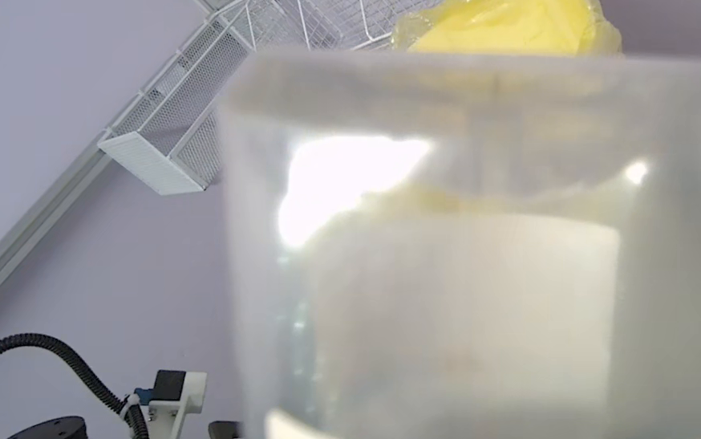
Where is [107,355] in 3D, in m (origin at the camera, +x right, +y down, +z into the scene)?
(-0.307, 0.167, 0.828)

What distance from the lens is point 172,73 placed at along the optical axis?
0.871 meters

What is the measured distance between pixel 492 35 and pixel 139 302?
631 mm

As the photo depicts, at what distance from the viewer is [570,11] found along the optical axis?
1.128 ft

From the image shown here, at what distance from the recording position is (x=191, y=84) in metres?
0.873

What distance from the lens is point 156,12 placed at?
34.85 inches

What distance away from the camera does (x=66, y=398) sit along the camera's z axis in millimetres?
803

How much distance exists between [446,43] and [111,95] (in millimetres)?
561

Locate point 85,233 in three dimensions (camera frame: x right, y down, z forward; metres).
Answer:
(-0.333, 0.014, 0.821)

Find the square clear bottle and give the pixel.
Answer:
(501, 229)

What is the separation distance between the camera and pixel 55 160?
2.657 feet

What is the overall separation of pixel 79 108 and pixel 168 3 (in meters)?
0.198

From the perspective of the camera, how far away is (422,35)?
0.467 metres

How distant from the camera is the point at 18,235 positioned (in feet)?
2.529
